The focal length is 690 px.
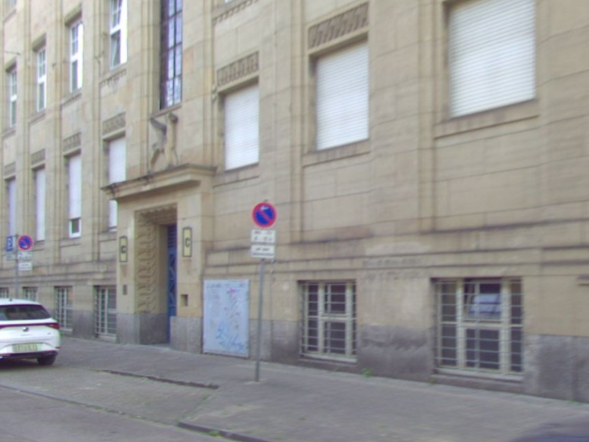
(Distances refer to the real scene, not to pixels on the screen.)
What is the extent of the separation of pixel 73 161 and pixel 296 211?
12.8 meters

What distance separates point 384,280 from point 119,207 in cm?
1044

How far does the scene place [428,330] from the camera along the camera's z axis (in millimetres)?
10150

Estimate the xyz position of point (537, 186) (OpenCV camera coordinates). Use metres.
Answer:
(3.27, -0.46, 9.06)

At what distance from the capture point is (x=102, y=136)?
21.3 m

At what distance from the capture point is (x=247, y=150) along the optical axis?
1543 cm

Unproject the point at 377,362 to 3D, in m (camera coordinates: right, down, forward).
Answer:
(1.34, 2.21, 10.97)

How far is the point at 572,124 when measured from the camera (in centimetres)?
853

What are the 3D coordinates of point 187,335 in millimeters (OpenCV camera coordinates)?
(-2390, 2521, 16018)

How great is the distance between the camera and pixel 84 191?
860 inches

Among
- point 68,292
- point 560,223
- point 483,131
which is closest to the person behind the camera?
point 560,223

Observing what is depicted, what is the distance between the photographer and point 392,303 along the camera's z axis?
425 inches

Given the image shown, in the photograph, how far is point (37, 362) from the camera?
51.8 feet

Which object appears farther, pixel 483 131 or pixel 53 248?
pixel 53 248

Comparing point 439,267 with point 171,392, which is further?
point 171,392

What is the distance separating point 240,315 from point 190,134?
4641mm

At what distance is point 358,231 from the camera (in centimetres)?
1192

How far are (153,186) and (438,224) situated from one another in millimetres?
8723

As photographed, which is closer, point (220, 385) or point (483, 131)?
point (483, 131)

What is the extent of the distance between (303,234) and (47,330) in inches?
230

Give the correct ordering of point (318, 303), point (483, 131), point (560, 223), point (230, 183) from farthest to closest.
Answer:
point (230, 183) → point (318, 303) → point (483, 131) → point (560, 223)

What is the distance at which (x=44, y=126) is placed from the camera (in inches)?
997

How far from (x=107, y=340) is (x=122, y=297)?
196 cm
